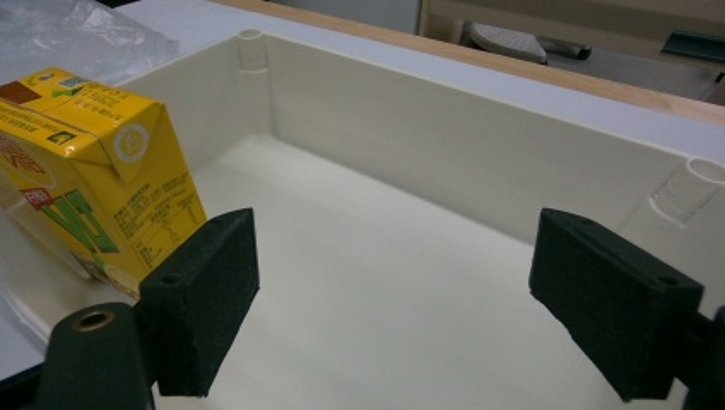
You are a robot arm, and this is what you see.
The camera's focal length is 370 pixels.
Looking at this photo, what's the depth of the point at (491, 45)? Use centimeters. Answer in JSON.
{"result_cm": 171.0}
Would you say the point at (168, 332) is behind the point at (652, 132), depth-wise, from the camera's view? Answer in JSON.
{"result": false}
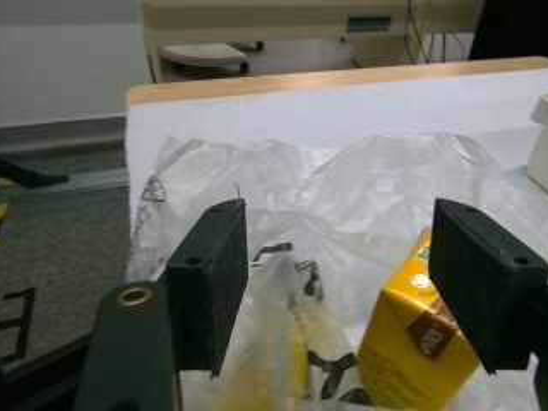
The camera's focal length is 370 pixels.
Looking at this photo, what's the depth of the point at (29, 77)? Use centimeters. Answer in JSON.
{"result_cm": 128.5}
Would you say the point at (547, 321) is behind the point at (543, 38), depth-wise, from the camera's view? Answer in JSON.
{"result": false}
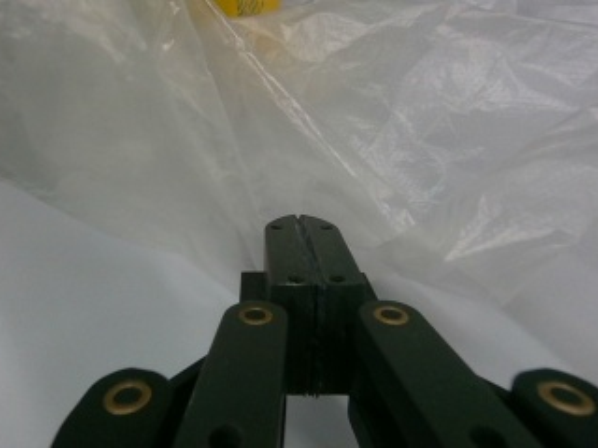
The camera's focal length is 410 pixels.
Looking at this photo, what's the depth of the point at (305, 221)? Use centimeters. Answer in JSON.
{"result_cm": 11.2}
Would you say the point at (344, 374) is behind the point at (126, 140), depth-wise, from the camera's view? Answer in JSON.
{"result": false}
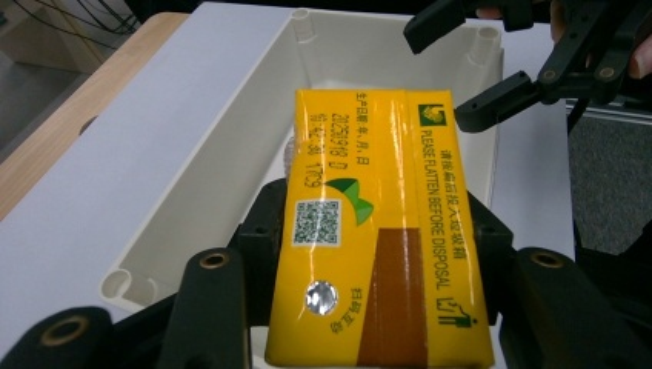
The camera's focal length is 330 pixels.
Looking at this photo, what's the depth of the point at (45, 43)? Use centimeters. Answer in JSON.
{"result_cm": 136.2}
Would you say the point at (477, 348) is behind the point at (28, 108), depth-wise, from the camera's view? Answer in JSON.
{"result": false}
